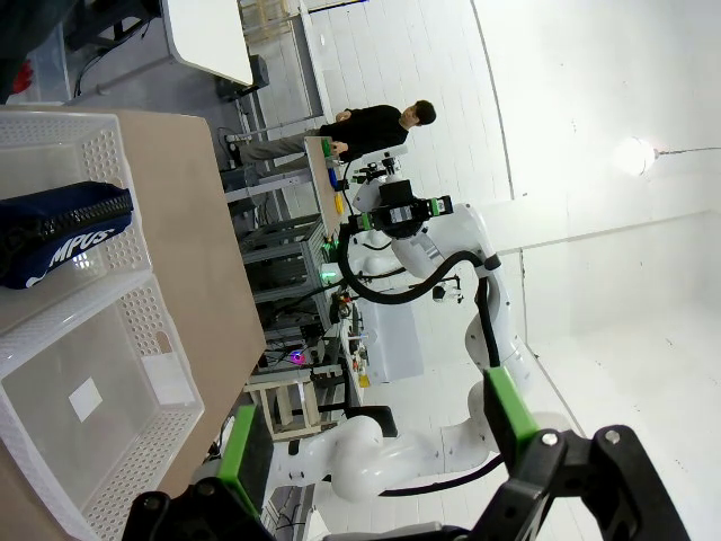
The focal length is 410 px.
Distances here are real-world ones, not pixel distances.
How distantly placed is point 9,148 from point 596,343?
169.30 inches

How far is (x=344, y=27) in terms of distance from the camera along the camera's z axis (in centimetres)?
299.0

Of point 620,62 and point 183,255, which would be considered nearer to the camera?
point 183,255

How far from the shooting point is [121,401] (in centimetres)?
47.0

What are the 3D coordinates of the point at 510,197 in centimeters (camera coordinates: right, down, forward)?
(139.1, -71.6, 335.8)

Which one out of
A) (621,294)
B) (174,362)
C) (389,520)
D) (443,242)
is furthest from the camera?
(621,294)

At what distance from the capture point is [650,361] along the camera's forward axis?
297.4cm

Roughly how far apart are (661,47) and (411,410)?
4226mm

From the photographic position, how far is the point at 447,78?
3.064 metres

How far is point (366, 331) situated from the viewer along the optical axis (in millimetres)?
2240

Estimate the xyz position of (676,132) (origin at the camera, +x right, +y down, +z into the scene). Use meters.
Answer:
(3.145, -1.426, 2.885)

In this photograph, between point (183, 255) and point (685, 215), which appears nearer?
point (183, 255)

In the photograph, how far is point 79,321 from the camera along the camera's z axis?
34.6 cm

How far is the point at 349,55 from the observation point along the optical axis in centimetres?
307.9

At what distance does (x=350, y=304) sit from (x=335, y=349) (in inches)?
11.44

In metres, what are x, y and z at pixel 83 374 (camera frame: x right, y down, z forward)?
(-0.328, 0.116, 0.416)

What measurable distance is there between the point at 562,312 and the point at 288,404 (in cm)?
275.2

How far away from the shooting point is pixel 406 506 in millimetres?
2476

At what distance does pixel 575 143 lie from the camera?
3111 millimetres

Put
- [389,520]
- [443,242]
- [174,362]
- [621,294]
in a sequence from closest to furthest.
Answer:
[174,362] < [443,242] < [389,520] < [621,294]

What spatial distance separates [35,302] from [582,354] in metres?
4.078

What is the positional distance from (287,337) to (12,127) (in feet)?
7.099

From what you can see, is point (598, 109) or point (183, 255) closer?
point (183, 255)
